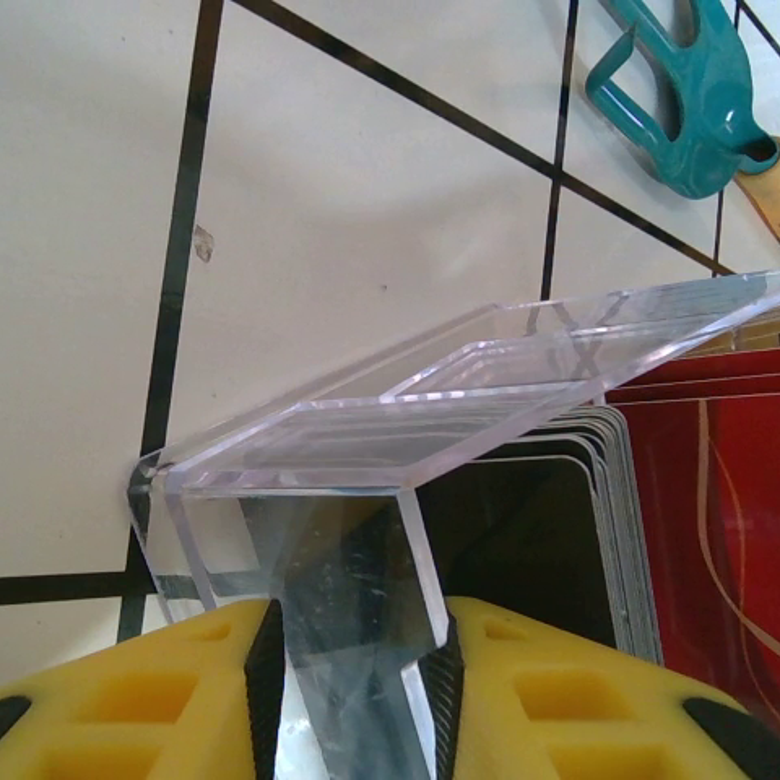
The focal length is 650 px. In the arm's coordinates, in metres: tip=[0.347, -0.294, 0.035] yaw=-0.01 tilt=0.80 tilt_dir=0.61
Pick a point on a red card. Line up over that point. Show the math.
Red card: pixel (749, 480)
Where the gripper would land: (354, 627)
Offset right in the picture ~ 0.046 m
Offset up in the picture ~ 0.021 m
Picture right, in the arm's axes = (cos(yaw), sin(yaw)) = (cos(-0.01), sin(-0.01)) = (1.000, -0.010)
Picture up, in the arm's axes = (-sin(yaw), cos(yaw)) = (0.010, 1.000)
Move = offset right * picture right + offset up * picture up = 0.046 * (1.000, -0.010) + 0.021 * (0.010, 1.000) = (0.046, 0.021) m
Target = tip + move = (0.347, -0.294) + (0.046, 0.021) = (0.393, -0.273) m
Distance to move = sqrt(0.046**2 + 0.021**2) = 0.051 m
Lined up already (within 0.02 m)? 0.051 >= 0.02, so no
